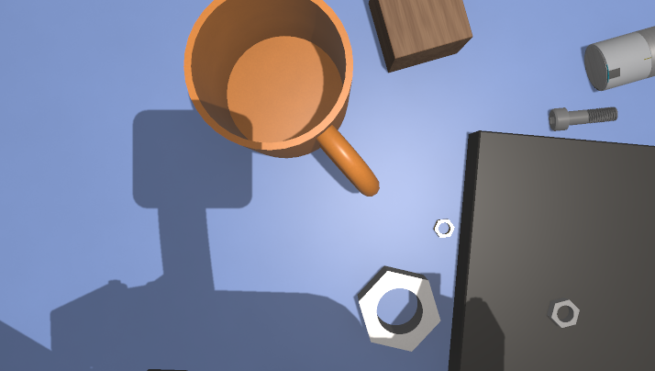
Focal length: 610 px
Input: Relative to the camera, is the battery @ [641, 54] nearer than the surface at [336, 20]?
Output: Nope.
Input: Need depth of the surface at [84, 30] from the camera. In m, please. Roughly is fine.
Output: 0.34 meters.
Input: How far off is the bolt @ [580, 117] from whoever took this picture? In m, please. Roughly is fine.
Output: 0.33 meters.
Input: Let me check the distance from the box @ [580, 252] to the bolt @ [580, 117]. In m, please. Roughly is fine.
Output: 0.07 meters.
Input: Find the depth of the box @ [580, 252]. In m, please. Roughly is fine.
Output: 0.31 meters.
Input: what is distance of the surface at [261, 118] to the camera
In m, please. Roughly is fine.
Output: 0.33 meters.
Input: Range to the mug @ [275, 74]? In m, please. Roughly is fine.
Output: 0.33 meters.
